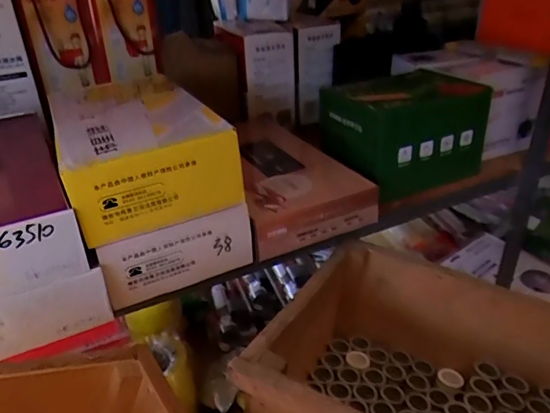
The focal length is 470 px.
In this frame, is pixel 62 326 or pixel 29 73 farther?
pixel 29 73

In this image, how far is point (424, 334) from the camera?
655mm

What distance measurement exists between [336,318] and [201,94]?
610mm

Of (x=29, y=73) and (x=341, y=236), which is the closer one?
(x=341, y=236)

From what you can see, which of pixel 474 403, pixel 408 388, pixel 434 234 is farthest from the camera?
pixel 434 234

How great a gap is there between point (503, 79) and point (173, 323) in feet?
2.54

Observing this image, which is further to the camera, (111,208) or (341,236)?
(341,236)

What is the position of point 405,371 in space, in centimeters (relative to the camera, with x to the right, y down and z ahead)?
(18.0, 22.9, 64.7)

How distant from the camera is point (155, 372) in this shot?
45.7 cm

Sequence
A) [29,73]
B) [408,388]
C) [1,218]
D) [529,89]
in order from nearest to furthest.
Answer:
[408,388], [529,89], [29,73], [1,218]

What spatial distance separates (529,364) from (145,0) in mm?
893

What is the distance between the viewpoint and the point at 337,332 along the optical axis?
68.5 centimetres

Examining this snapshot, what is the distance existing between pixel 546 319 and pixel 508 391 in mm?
102

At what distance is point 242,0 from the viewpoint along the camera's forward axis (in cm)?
106.0

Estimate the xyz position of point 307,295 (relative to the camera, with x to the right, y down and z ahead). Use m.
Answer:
(0.037, 0.103, 0.540)

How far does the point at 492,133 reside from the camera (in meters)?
0.75

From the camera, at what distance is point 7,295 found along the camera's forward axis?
0.45 meters

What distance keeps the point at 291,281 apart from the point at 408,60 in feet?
1.97

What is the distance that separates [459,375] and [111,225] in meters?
0.50

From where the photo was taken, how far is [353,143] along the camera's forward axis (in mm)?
735

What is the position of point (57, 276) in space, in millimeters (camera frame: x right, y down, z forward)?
(-215, 69, 462)

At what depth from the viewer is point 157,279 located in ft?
1.74

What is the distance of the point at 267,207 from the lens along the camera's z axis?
60.5 centimetres
